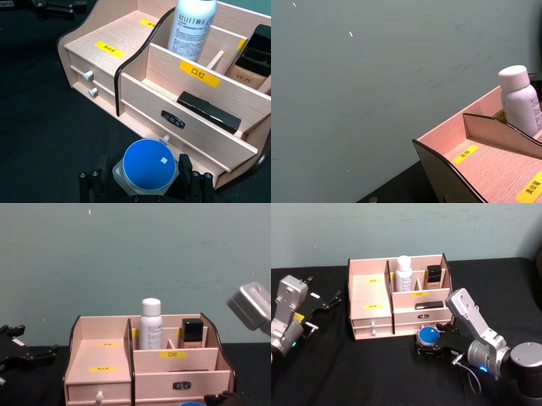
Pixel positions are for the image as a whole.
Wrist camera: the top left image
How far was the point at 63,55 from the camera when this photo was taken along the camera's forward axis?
0.264 m

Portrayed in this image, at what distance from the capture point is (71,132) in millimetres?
255

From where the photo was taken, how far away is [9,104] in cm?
28.5

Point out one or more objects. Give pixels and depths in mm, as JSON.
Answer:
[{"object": "tiered storage box", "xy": [128, 46], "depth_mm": 261}, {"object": "black-capped beige bottle", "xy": [255, 55], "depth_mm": 184}, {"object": "facial cleanser", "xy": [192, 23], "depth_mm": 187}, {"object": "flat black stick", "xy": [208, 112], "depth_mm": 209}, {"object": "watermelon frost", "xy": [148, 167], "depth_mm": 174}]

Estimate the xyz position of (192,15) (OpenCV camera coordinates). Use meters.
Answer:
(0.059, -0.090, 0.181)

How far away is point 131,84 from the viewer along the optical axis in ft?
0.685

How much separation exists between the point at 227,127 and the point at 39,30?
1.539 ft

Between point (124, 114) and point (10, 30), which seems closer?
point (124, 114)

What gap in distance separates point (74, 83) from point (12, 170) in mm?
158

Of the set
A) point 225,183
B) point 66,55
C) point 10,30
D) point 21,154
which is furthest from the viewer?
point 10,30

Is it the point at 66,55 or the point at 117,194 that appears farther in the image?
the point at 66,55

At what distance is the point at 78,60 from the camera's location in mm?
257

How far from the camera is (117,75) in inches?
8.25

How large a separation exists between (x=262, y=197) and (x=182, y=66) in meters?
0.186

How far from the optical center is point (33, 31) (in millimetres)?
433

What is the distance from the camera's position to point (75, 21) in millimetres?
473

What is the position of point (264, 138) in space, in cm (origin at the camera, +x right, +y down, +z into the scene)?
(11.7, 3.4, 15.8)

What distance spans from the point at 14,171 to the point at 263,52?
318mm
